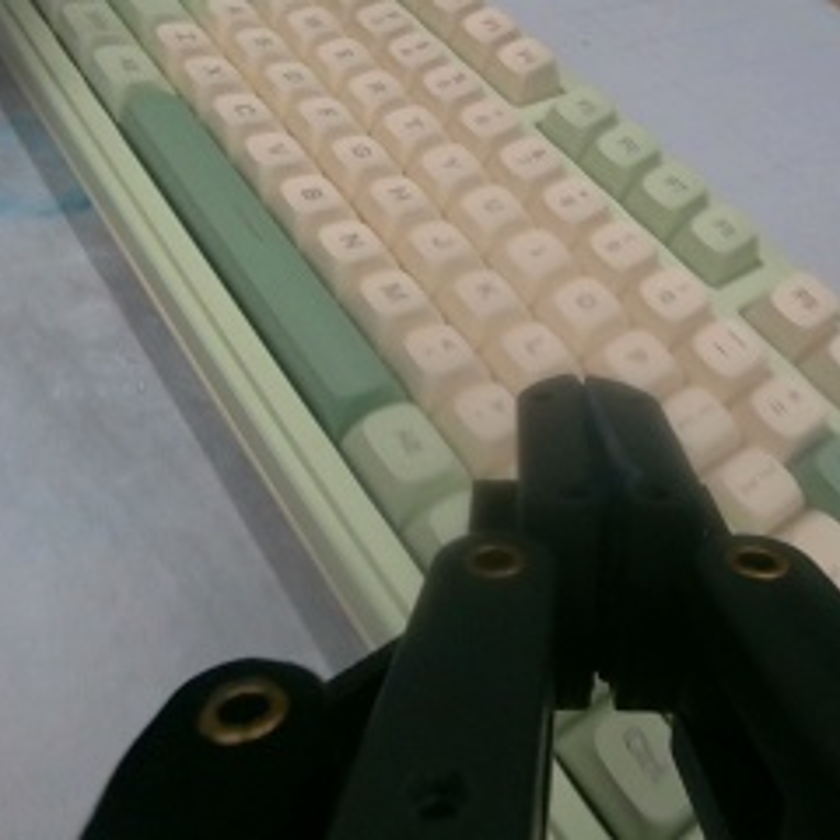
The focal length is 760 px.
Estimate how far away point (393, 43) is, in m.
0.226
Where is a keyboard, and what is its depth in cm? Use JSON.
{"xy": [414, 236], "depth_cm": 18.2}
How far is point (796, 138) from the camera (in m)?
0.309
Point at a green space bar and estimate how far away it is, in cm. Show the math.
Pixel: (344, 379)
Opposite edges: (221, 279), (284, 236)
Span in pixels = √((284 − 221)² + (279 − 236)²) = 76 px
True span ≈ 1.7 cm
Depth = focal length × true span / span in pixels = 760 × 1.7 / 76 = 17.0 cm
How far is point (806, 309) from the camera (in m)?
0.183
